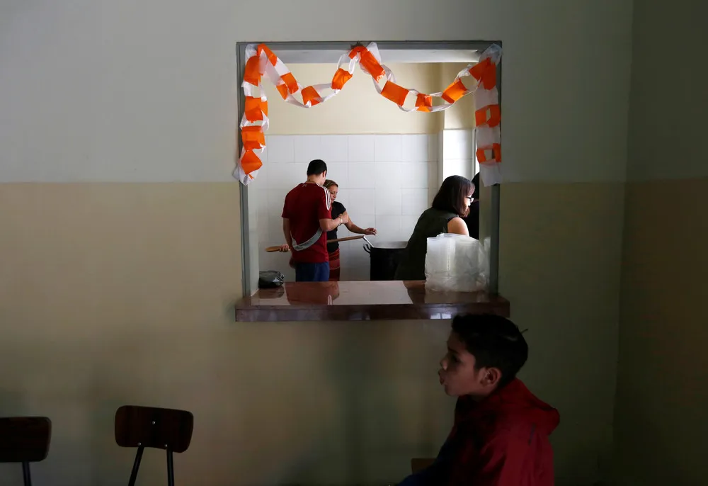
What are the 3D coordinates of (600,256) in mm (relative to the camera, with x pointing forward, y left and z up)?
(1905, -941, -50)

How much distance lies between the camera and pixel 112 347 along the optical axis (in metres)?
1.93

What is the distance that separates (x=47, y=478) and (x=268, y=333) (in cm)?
106

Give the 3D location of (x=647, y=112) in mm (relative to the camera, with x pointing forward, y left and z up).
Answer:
(1726, -1017, 450)

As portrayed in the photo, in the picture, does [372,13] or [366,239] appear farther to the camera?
[366,239]

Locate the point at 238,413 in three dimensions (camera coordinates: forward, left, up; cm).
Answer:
(196, 46, -67)

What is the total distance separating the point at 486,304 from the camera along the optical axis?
5.86ft

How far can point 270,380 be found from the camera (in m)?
1.96

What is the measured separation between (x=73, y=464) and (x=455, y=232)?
6.04 ft

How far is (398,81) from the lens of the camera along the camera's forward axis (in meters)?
4.18

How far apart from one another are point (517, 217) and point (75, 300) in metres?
1.72

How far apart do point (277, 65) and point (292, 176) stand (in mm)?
2370

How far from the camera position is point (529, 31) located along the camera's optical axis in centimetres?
183

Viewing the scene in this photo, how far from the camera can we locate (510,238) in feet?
6.23

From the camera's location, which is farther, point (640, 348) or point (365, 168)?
point (365, 168)

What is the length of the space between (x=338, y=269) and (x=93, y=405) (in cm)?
224

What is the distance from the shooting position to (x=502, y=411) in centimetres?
116

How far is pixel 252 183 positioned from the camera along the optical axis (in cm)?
205

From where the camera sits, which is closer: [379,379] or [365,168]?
[379,379]

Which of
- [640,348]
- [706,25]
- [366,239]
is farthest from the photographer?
[366,239]

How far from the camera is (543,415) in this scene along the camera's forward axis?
118 cm

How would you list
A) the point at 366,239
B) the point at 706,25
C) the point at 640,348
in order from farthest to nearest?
1. the point at 366,239
2. the point at 640,348
3. the point at 706,25

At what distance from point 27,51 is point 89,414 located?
1388 mm
